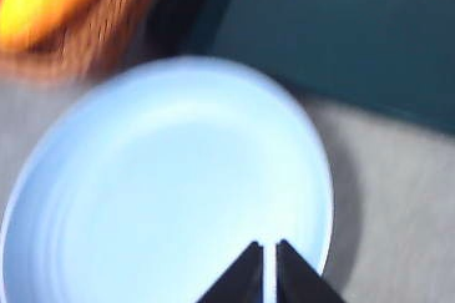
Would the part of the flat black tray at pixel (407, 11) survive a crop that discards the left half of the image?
yes
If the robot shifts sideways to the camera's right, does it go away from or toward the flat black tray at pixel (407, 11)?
toward
